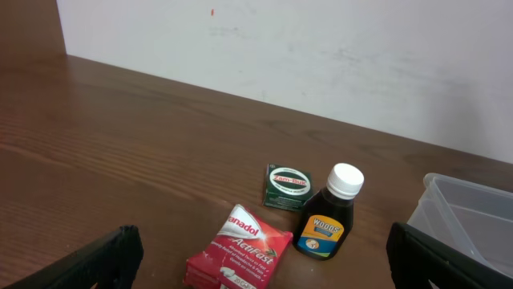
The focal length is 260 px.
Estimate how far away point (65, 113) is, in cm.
42.9
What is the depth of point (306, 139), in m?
0.510
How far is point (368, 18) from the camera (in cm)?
50.0
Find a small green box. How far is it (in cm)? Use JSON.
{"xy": [289, 189], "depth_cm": 33.5}
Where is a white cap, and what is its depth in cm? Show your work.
Pixel: (345, 184)
Opposite edges: (337, 196), (352, 166)
Span in pixels = sqrt((352 - 337)^2 + (196 - 166)^2) = 34 px
Physical span: about 3.2 cm
Distance from the camera = focal length * physical span / span in pixels = 260 * 3.2 / 34 = 24.5 cm
